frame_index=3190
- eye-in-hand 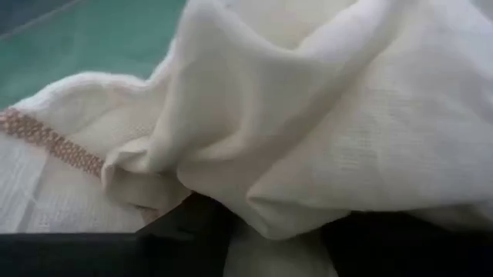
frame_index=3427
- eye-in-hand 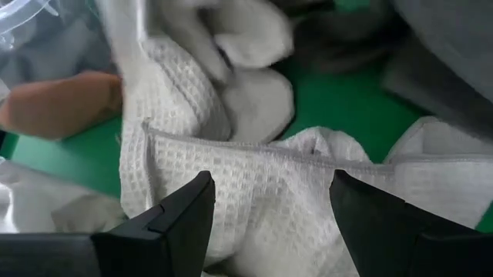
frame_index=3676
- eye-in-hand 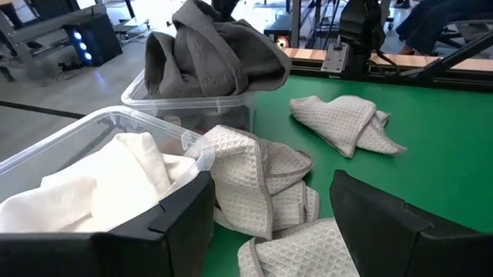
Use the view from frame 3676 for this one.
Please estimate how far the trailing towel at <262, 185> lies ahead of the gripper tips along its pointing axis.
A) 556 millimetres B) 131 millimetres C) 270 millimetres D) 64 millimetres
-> B
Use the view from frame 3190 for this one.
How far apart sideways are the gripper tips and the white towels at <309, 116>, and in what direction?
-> 5 millimetres right
